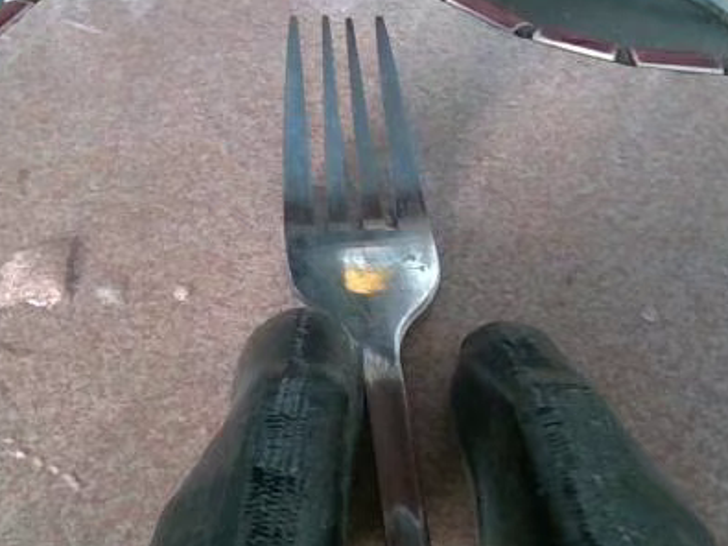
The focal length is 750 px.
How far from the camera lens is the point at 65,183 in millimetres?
129

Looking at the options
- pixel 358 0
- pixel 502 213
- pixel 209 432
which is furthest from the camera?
pixel 358 0

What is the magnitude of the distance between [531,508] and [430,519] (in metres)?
0.03

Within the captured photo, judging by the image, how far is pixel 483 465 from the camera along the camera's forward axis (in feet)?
0.27

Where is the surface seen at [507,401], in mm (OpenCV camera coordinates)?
(15, 13, 77)

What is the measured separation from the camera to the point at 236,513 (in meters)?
0.06

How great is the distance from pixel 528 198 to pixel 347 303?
0.04 metres

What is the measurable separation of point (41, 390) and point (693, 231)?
4.14 inches

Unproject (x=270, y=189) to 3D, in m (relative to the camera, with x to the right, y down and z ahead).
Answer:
(-0.016, -0.014, 0.128)

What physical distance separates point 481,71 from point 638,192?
0.04 meters

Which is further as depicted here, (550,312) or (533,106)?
(533,106)

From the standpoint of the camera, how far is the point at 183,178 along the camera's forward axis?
0.427 ft

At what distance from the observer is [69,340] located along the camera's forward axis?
0.11m

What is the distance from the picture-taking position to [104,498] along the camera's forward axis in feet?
0.31

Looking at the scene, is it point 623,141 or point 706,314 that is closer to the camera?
point 706,314

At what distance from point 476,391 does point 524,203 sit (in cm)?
4.9

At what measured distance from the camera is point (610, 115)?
14.1cm

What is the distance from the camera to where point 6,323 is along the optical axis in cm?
11.1

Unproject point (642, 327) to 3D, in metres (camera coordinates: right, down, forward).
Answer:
(0.042, 0.008, 0.112)

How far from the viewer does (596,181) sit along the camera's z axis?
0.13 m

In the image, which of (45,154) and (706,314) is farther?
(45,154)

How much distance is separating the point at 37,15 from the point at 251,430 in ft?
0.42

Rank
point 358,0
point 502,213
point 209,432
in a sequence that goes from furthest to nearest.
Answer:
point 358,0 > point 502,213 > point 209,432
